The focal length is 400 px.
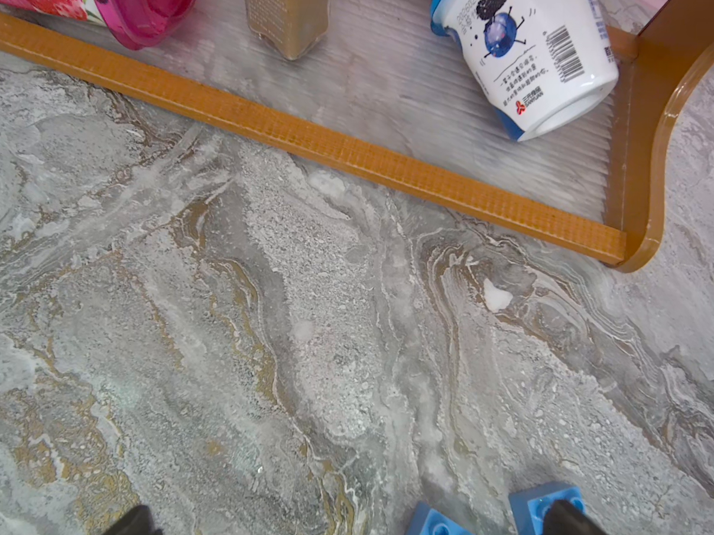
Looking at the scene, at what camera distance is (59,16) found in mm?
240

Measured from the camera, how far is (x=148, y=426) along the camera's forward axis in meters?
0.20

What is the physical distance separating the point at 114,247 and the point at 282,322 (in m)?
0.10

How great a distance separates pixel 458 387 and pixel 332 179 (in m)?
0.15

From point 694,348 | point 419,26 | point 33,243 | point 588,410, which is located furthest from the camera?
point 419,26

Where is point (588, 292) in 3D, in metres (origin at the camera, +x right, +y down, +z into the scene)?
(0.157, 0.017, 0.272)

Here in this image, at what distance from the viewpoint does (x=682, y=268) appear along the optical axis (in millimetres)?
292

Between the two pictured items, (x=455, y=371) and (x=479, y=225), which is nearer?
(x=455, y=371)

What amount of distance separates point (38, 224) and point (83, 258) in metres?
0.03

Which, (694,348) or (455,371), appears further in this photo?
(694,348)

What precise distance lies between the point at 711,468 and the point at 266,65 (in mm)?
381

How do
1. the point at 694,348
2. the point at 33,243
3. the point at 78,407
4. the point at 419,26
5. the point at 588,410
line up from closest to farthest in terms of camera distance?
1. the point at 78,407
2. the point at 33,243
3. the point at 588,410
4. the point at 694,348
5. the point at 419,26

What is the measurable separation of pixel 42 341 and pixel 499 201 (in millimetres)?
272

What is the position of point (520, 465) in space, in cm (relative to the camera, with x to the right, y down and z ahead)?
(9.5, 10.9, 22.6)

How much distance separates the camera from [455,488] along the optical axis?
215mm

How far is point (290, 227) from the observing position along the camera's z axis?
25.0 cm

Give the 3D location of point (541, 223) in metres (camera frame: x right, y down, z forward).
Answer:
(0.117, -0.025, 0.257)

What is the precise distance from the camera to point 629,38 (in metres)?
0.33

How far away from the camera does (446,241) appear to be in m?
0.27

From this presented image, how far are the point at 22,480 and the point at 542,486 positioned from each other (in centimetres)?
27.0

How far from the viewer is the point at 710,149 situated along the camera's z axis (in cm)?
33.7

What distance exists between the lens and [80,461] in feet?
0.62

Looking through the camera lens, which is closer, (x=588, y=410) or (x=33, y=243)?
(x=33, y=243)
